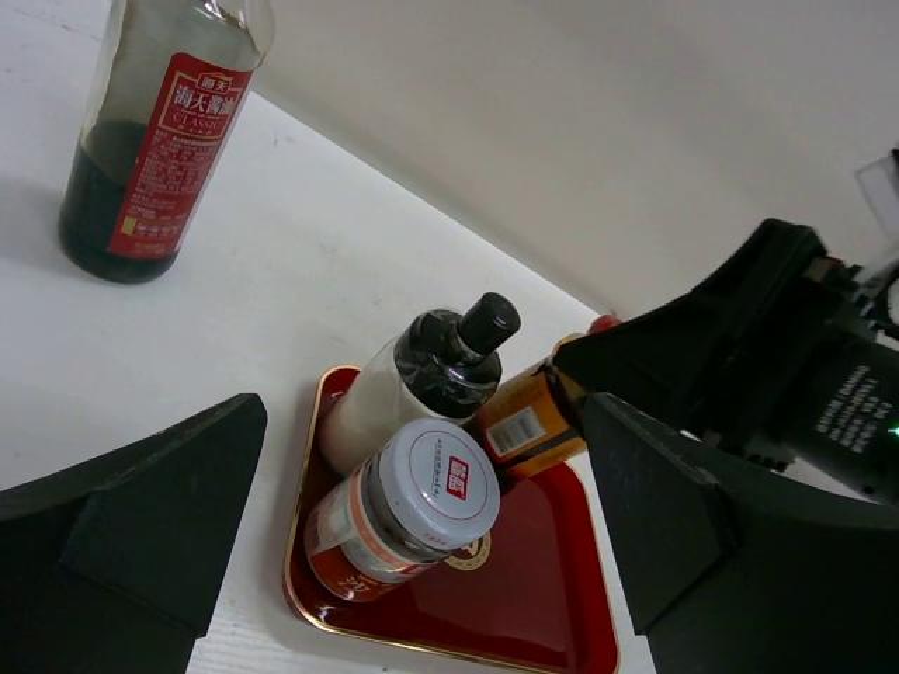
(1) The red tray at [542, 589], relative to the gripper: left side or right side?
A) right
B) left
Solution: A)
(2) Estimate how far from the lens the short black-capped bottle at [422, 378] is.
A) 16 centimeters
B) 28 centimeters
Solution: B)
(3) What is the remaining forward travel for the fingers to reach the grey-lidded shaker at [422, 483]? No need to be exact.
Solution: 2 centimeters
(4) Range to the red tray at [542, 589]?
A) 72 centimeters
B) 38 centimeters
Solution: B)
